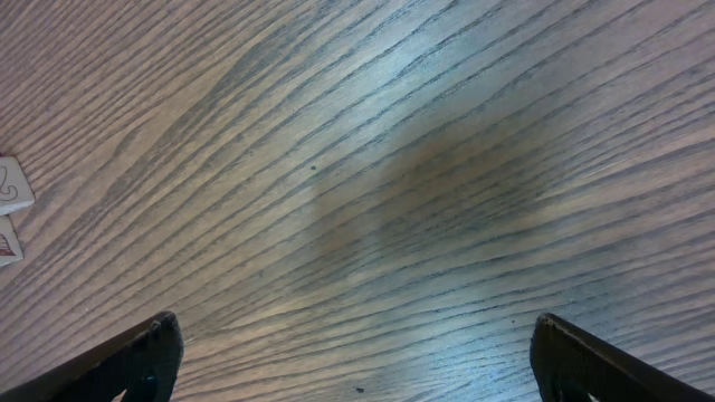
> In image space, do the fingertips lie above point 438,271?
no
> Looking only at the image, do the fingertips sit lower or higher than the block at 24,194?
lower
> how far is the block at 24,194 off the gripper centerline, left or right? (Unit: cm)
19.7 cm to the left
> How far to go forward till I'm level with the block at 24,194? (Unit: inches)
approximately 4.8 in
